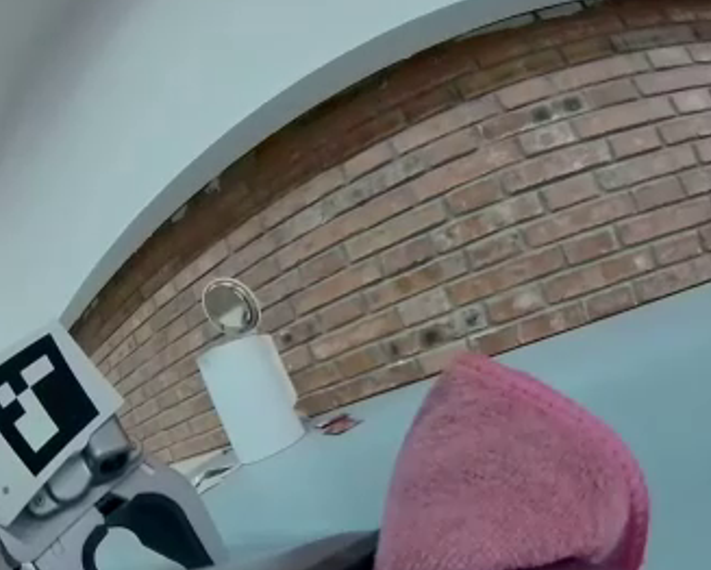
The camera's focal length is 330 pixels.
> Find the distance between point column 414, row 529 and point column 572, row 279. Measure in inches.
25.1
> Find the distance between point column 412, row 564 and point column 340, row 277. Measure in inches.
27.4
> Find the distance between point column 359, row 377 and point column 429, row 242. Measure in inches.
13.1
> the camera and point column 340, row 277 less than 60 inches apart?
yes
